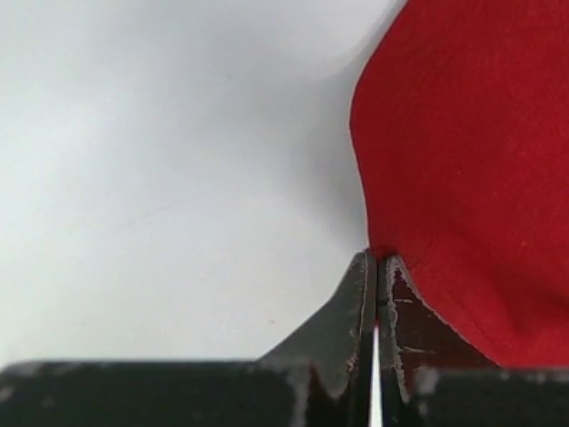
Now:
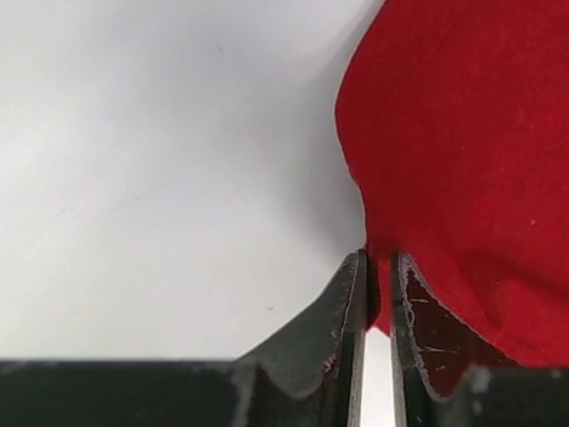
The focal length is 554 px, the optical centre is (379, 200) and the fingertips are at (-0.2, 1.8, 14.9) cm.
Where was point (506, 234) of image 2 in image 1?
[498, 255]
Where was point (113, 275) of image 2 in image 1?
[131, 280]
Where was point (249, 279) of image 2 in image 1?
[262, 282]
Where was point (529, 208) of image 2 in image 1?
[519, 230]
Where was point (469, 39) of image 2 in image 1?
[465, 70]
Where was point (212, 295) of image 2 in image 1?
[226, 298]
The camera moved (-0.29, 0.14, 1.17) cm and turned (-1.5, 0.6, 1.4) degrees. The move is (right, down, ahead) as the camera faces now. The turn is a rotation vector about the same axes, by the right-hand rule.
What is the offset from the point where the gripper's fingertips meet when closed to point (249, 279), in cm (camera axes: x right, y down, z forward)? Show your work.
Match in image 1: (262, 282)
Lens distortion: small
Corrected for the turn = (262, 282) rotated by (1.5, -0.6, -1.4) degrees = (258, 270)
Shift in x = 258 - 249 = 9 px, too small to triangulate
Estimated depth ≈ 18.9 cm
Right of the camera = (x - centre x) · depth / focal length = (249 - 379) · 18.9 / 554 = -4.4 cm
Down from the camera = (y - centre y) · depth / focal length = (279 - 200) · 18.9 / 554 = 2.7 cm
Offset = (right, down, depth) - fingertips = (-4.4, 2.7, 18.9) - (-0.2, 1.8, 14.9) = (-4.2, 0.9, 4.0) cm
Between the fingers? no
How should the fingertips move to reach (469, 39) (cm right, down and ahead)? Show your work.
Match in image 1: (465, 70)
Lens distortion: small
Corrected for the turn = (465, 70) rotated by (1.5, -0.6, -1.4) degrees = (456, 53)
Shift in y = 53 - 39 = 14 px
Pixels from centre = 53 - 200 = -147 px
Depth = (focal length · move down - pixels from centre · move ahead) / shift = (554 · 0.14 - (-147) · 1.17) / 14 = (77.56 - (-171.99)) / 14 = 249.55 / 14 = 17.8 cm
Right of the camera = (x - centre x) · depth / focal length = (469 - 379) · 17.8 / 554 = 2.9 cm
Down from the camera = (y - centre y) · depth / focal length = (39 - 200) · 17.8 / 554 = -5.2 cm
Offset = (right, down, depth) - fingertips = (2.9, -5.2, 17.8) - (-0.2, 1.8, 14.9) = (3.1, -7.0, 2.9) cm
Between the fingers? no
